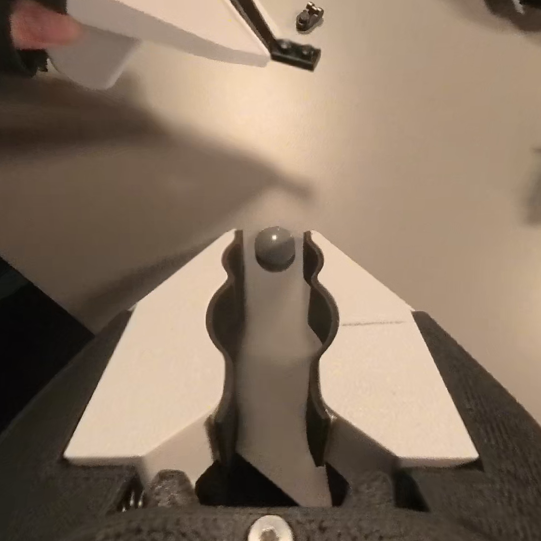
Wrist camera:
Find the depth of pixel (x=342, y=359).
0.082 m

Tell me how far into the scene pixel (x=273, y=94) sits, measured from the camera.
0.178 m

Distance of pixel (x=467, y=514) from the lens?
0.056 m

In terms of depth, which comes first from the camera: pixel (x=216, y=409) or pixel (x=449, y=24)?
pixel (x=216, y=409)

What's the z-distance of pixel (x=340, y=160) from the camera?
0.167 m

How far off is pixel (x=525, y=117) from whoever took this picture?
0.173 m

